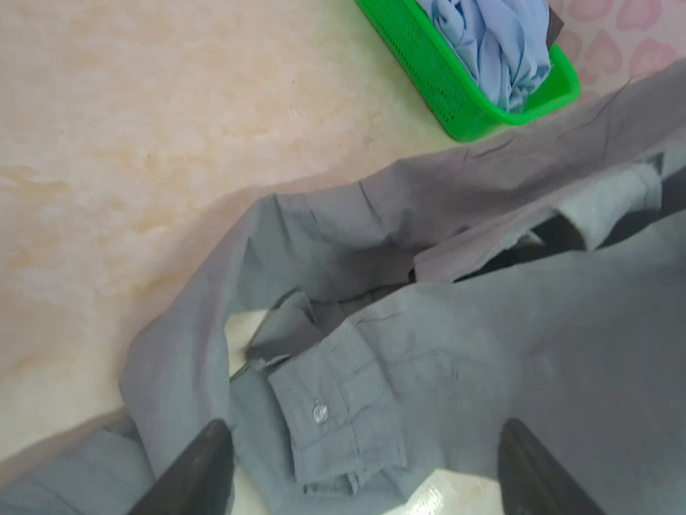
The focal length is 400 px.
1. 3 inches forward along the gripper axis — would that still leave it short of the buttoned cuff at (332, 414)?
yep
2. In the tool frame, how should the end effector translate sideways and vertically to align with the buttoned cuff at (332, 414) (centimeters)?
The alignment correction needed for the buttoned cuff at (332, 414) in the end effector's frame is 1.9 centimeters left and 15.7 centimeters down.
